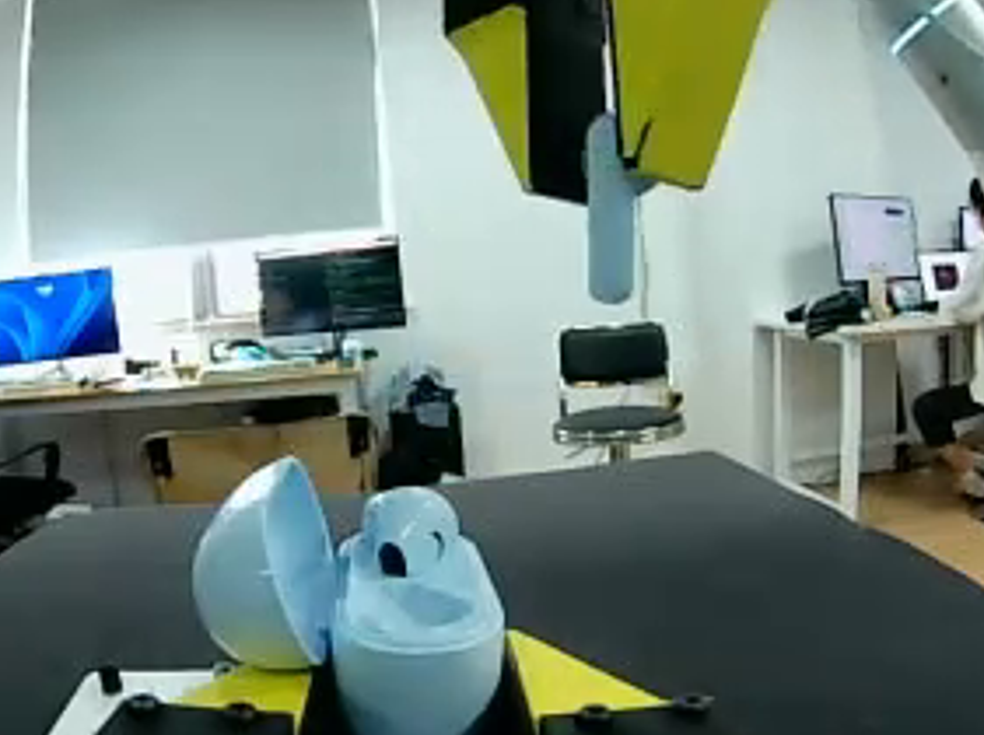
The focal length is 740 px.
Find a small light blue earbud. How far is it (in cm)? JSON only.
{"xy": [614, 225], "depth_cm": 11.4}
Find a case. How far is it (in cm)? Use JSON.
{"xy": [414, 642], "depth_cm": 8.8}
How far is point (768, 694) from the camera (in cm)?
27.7
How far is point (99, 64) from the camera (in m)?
2.76
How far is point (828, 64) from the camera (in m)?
2.66
